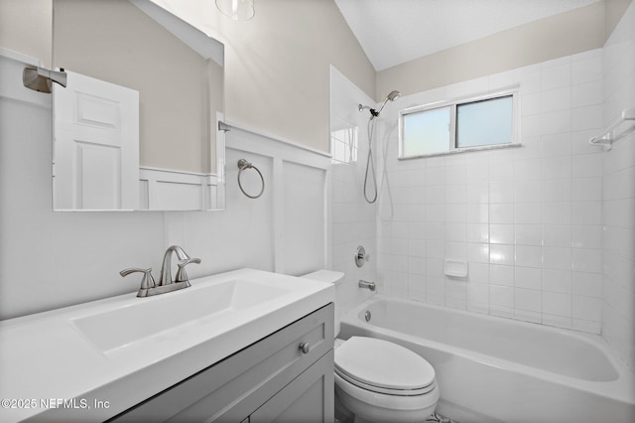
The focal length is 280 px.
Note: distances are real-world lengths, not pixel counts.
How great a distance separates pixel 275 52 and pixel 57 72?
1029 millimetres

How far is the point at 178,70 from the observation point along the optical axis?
1.08 metres

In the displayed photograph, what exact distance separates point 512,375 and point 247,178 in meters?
1.66

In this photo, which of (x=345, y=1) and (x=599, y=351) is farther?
(x=345, y=1)

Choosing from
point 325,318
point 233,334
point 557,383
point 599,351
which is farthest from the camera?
point 599,351

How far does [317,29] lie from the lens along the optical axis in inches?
73.7

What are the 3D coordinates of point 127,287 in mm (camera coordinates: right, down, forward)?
(-655, 262, 963)

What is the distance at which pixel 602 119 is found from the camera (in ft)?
5.86

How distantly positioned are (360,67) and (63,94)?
84.1 inches

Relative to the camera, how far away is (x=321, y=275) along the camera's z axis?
1683mm

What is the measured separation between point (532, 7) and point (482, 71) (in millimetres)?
447

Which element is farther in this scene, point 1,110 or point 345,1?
point 345,1

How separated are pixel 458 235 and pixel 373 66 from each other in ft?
5.60

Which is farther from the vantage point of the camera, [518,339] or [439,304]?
[439,304]

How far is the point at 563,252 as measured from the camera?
1915mm

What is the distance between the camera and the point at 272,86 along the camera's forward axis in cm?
152

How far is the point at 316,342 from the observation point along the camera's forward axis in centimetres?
96

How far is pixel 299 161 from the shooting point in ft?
5.47

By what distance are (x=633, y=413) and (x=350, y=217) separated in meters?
1.69

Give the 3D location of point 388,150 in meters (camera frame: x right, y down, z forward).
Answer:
(0.66, -0.57, 2.60)

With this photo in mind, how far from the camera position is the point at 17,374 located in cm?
48

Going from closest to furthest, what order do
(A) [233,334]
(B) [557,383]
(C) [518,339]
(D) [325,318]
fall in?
1. (A) [233,334]
2. (D) [325,318]
3. (B) [557,383]
4. (C) [518,339]

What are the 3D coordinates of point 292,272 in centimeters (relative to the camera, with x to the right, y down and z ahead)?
(-15, 36, 165)
